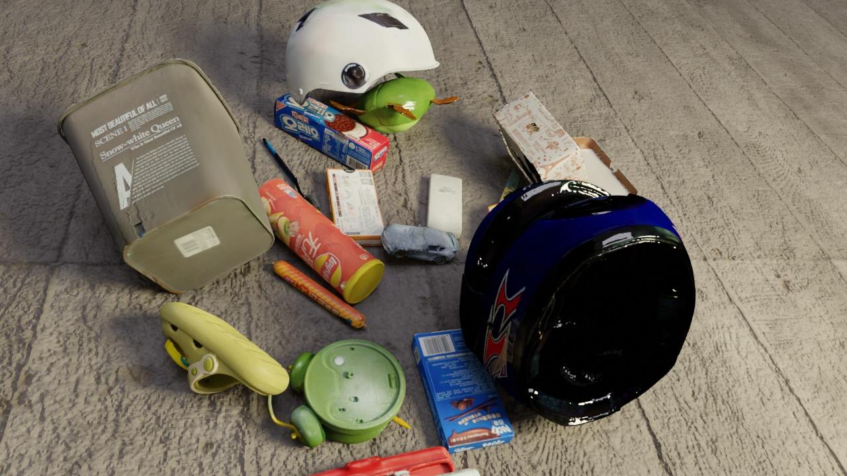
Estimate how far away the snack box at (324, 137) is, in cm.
103.9
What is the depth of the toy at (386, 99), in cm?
106.9
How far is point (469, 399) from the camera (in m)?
0.744
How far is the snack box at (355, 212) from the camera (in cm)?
94.7
